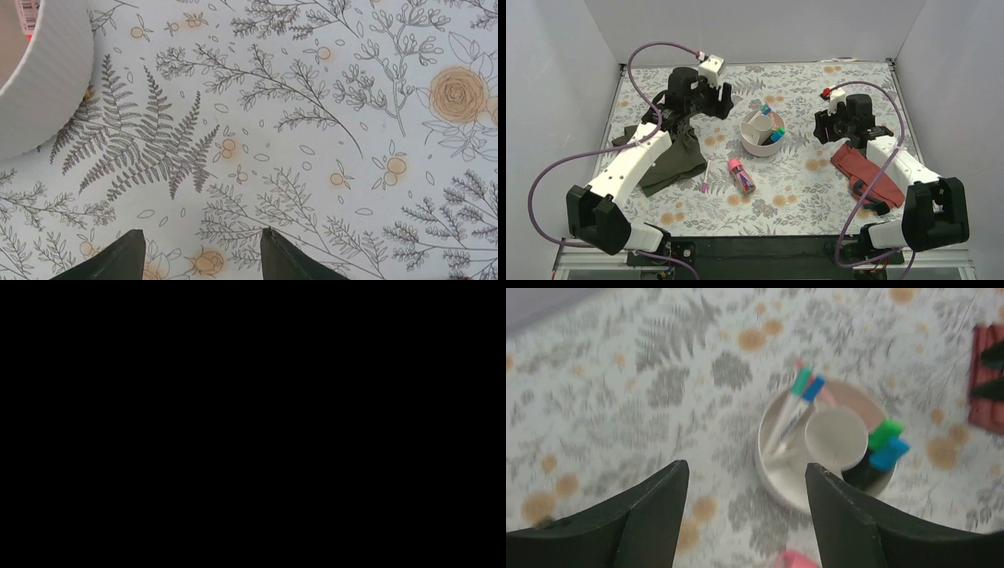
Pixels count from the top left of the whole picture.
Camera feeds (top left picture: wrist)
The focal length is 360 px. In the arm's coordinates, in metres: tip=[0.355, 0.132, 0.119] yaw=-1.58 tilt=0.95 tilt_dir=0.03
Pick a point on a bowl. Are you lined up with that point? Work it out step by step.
Bowl: at (48, 95)
Spot straight below the gripper: (209, 229)
Gap right in the picture ≈ -0.087 m
Gap up in the picture ≈ 0.074 m
Picture right, in the arm's axes = (cos(yaw), sin(yaw)) = (cos(-1.58), sin(-1.58)) = (-0.009, -1.000)
Picture up, in the arm's axes = (-sin(yaw), cos(yaw)) = (1.000, -0.009)
Move = gap right * picture right + gap up * picture up = -0.087 * (-0.009, -1.000) + 0.074 * (1.000, -0.009) = (0.075, 0.086) m
New position = tip + move = (0.355, 0.132) + (0.075, 0.086) = (0.430, 0.218) m
Length of the move = sqrt(0.075^2 + 0.086^2) = 0.114 m
Lined up (within 0.02 m)? 0.114 >= 0.02, so no
